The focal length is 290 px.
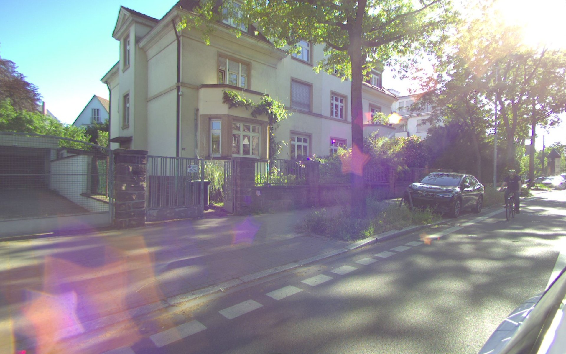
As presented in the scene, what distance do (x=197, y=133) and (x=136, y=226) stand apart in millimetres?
6479

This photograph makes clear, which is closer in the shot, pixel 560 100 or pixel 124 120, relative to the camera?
pixel 124 120

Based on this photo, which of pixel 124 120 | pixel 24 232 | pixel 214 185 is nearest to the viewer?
pixel 24 232

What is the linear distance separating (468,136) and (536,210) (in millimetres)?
15673

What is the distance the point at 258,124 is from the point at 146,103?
21.7 ft

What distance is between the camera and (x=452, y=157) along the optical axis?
26.4 metres

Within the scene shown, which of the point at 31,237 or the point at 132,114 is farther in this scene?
the point at 132,114

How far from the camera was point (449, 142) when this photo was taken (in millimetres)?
26027

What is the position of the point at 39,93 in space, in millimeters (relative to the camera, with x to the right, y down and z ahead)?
(-32931, -10577, 40227)

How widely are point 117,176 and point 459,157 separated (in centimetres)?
2774

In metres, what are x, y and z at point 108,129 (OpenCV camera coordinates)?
(-12.80, -3.16, 21.97)

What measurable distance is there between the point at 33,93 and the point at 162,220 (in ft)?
146

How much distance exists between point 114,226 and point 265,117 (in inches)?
370

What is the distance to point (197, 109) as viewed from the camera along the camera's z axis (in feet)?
44.6

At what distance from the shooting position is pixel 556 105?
3019 centimetres

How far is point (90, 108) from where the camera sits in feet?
174

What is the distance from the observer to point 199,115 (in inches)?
536

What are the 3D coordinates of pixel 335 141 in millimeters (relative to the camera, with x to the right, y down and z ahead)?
(4062, -2223, 21251)

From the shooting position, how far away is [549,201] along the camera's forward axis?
55.5 feet

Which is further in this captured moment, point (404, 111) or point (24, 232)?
point (404, 111)

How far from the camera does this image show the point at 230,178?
9.66 m

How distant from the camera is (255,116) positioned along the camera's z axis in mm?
14356

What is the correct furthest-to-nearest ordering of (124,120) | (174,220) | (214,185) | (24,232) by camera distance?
(124,120) > (214,185) > (174,220) > (24,232)
